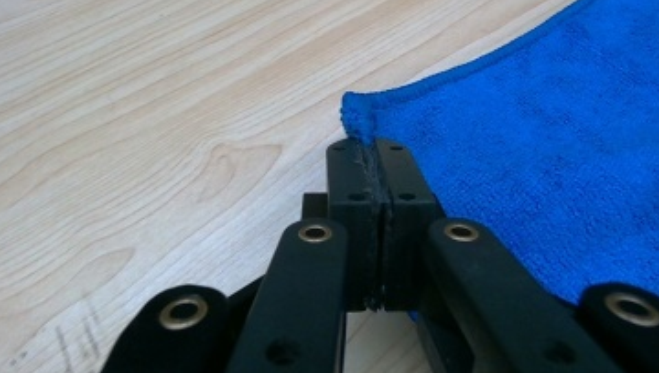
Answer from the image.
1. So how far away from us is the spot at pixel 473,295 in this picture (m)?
It's about 0.061 meters away.
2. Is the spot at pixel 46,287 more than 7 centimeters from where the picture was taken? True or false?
true
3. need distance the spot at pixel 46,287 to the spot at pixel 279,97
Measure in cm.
The distance is about 11.1 centimeters.
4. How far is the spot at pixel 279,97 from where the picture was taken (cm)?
About 17.1 centimeters from the camera.
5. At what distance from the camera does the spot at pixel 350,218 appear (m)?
Maybe 0.087 meters.
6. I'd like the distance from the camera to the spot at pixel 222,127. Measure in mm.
It's 166 millimeters away.
